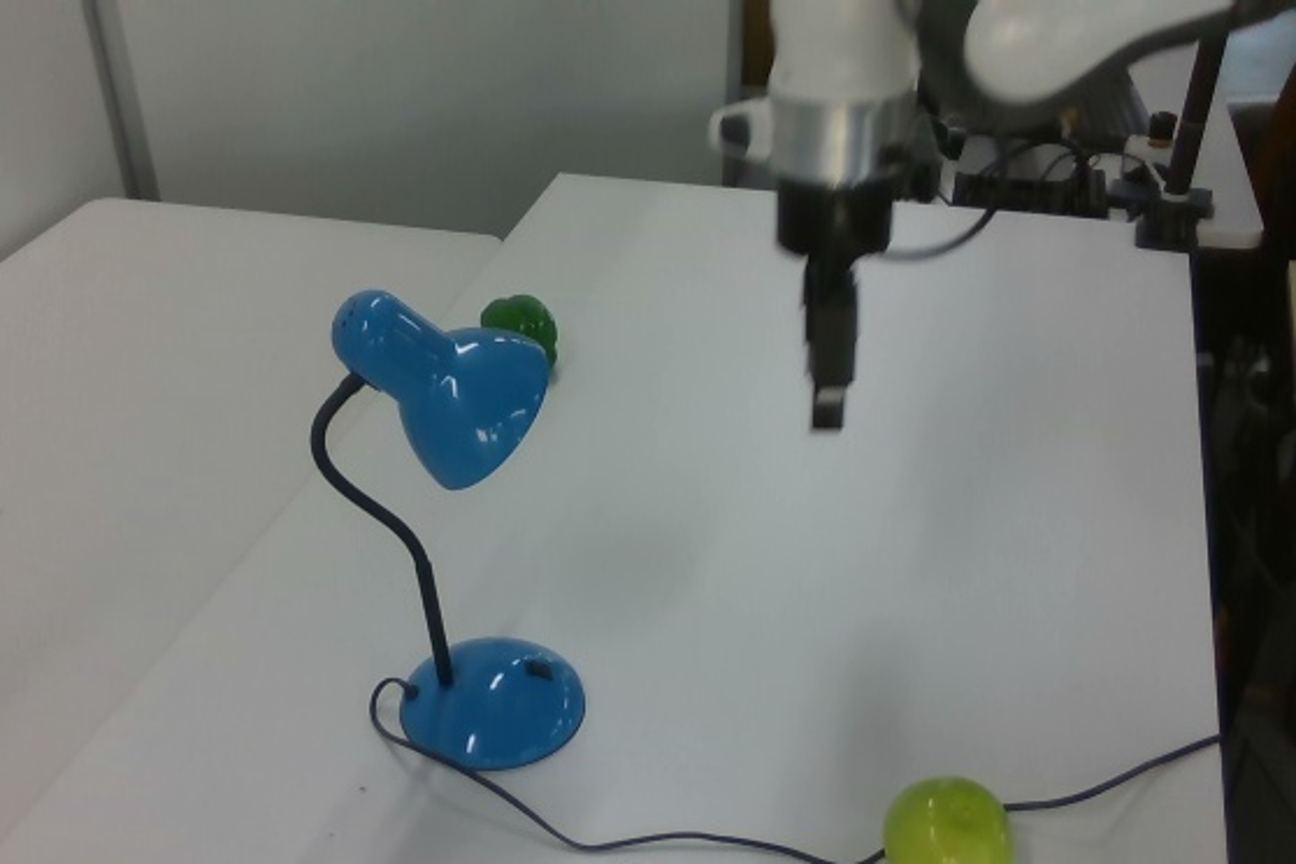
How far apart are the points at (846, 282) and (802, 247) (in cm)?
3.6
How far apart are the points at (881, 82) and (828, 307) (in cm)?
13.5
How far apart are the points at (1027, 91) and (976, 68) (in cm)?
3.0
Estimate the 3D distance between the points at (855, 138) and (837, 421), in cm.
18.5
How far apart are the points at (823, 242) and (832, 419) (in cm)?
11.7
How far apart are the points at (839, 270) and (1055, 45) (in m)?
0.208
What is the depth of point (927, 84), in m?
0.763
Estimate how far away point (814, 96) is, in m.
0.838
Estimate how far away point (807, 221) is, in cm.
88.8
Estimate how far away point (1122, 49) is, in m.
0.729
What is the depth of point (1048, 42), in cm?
71.9
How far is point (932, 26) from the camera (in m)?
0.741
